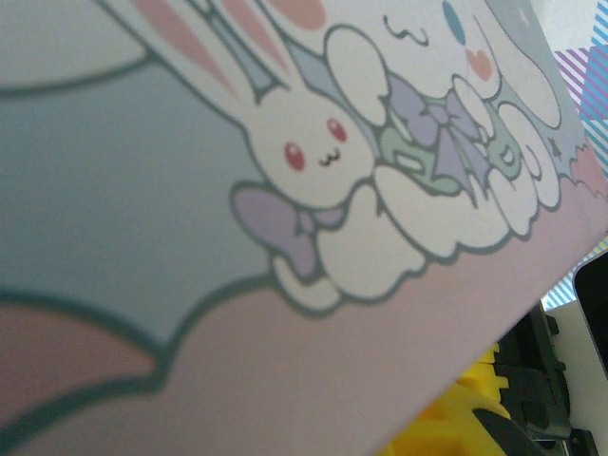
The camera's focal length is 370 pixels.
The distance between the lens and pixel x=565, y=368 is 5.4 inches.
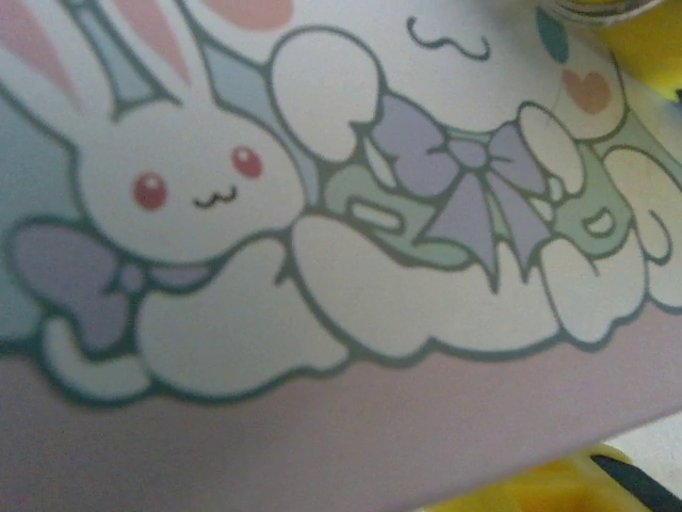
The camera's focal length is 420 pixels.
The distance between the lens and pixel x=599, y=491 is 2.2 inches.
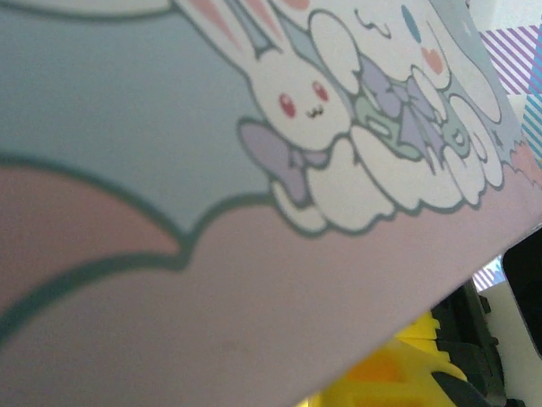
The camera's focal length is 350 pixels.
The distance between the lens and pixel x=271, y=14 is 2.4 inches.
